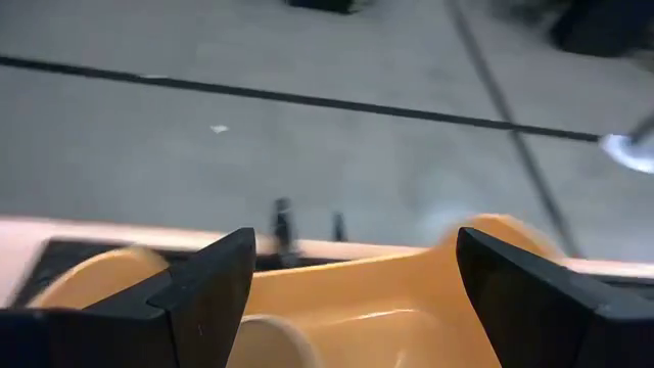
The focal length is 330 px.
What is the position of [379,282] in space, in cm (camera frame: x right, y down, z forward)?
(3.8, 7.3, 25.3)

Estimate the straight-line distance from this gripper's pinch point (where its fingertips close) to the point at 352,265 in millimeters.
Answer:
122

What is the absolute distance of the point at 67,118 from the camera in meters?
1.41

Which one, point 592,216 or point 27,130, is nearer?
point 27,130

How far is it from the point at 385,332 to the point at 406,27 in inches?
104.61

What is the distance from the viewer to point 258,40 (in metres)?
2.04

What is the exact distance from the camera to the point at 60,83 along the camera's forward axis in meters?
1.52

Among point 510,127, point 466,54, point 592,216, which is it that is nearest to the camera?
point 592,216

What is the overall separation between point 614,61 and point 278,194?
317.8 cm

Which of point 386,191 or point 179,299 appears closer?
point 179,299

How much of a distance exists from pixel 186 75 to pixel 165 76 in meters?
0.10

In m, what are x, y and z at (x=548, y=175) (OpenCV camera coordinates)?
(1.113, -0.059, 1.669)

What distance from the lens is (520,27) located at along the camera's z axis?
2.88m

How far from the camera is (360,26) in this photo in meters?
2.38

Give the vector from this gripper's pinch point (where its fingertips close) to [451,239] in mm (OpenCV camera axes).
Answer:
(81, 20, 137)

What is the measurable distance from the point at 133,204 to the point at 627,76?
3.57 meters

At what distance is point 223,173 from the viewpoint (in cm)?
135.5

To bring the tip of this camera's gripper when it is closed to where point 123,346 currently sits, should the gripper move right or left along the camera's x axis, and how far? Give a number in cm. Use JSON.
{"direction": "left", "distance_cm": 3.9}

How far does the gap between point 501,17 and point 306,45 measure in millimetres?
1975

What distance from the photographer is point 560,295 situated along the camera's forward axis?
65 millimetres

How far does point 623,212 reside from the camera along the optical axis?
62.29 inches

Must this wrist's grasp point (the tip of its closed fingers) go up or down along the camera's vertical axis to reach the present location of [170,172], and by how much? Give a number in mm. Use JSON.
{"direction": "up", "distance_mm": 78}

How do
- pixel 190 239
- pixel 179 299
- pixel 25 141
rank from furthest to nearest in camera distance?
pixel 25 141 > pixel 190 239 > pixel 179 299

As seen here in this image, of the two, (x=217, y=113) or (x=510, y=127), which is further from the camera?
(x=510, y=127)

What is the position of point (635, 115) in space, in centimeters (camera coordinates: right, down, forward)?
(213.3, -50.2, 228.6)

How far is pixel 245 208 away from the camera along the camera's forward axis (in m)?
1.27

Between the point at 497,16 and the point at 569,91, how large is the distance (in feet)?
3.44
